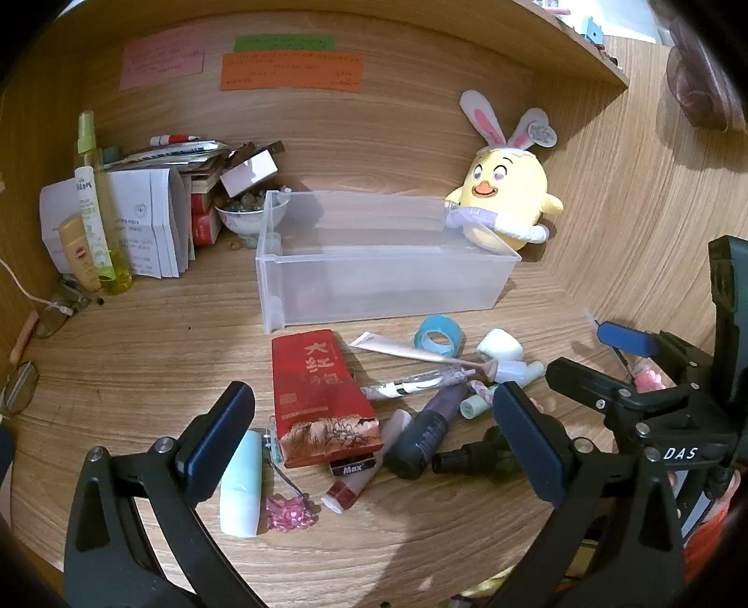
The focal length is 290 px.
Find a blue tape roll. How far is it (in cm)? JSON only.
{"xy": [435, 323], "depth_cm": 23.7}
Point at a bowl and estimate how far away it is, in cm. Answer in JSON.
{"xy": [242, 222], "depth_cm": 33.1}
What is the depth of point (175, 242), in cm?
26.1
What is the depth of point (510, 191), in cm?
36.4
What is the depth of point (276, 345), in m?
0.227
